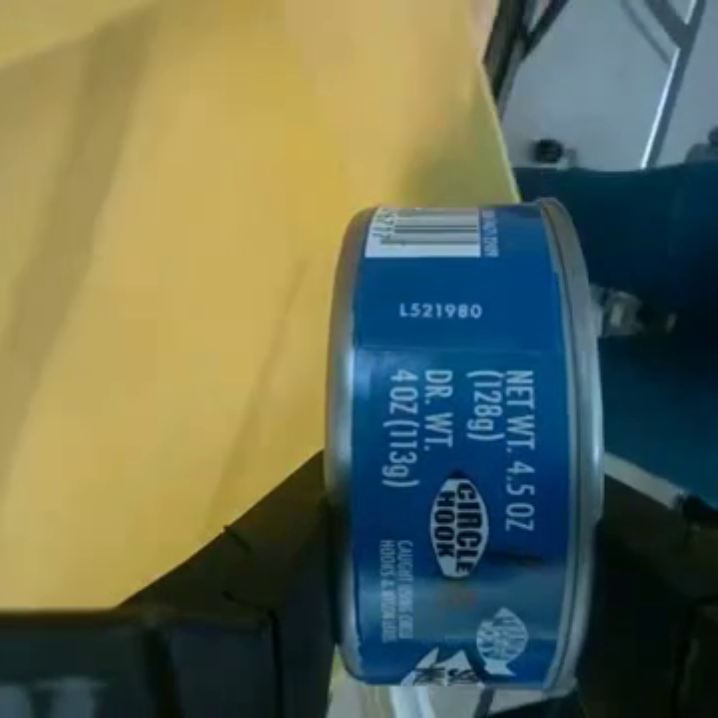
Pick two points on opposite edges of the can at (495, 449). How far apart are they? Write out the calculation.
True span ≈ 3.2 cm
Endpoints: (327, 456), (598, 445)
Span in the image = sqrt((598 - 327)^2 + (456 - 445)^2) = 271 px
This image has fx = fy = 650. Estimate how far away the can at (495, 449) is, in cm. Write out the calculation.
Depth = focal length * true span / span in the image = 650 * 3.2 / 271 = 7.7 cm
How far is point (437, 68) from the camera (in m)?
0.190
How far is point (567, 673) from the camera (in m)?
0.083
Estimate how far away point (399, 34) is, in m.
0.192
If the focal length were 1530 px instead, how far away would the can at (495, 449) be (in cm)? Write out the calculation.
Depth = focal length * true span / span in the image = 1530 * 3.2 / 271 = 18.1 cm
